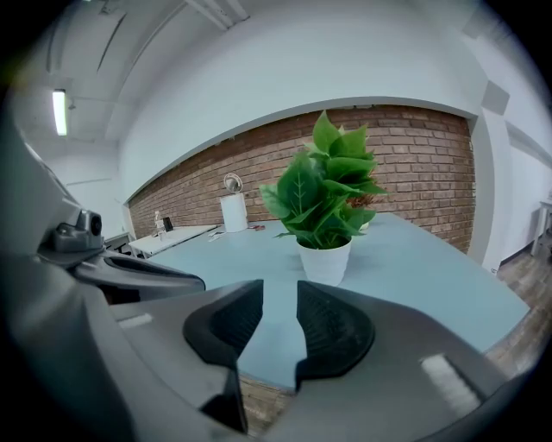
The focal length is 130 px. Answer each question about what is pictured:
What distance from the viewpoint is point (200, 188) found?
1070mm

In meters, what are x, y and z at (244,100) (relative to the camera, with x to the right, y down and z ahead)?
(-0.211, -0.749, 0.648)

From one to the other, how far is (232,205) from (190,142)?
72.3 cm

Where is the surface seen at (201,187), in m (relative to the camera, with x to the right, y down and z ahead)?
(-0.692, -0.275, 1.065)

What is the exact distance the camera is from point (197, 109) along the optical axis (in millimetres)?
766

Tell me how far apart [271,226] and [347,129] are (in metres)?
0.728

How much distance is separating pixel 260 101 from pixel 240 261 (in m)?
0.866

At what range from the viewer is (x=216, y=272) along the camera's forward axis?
33.2 cm

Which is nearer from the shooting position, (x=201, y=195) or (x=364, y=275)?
(x=364, y=275)

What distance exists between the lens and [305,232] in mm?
193

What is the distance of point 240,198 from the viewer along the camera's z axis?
2.446ft

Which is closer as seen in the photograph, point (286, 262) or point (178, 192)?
point (286, 262)

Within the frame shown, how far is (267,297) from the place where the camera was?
22.5cm

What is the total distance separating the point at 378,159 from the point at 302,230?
30.29 inches

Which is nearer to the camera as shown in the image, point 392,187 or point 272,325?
point 272,325

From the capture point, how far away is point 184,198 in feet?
3.874

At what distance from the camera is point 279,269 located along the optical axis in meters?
0.311

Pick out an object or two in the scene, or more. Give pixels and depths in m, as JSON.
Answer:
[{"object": "small white pot", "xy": [325, 260], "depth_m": 0.198}, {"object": "plant", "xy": [323, 194], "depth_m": 0.176}]
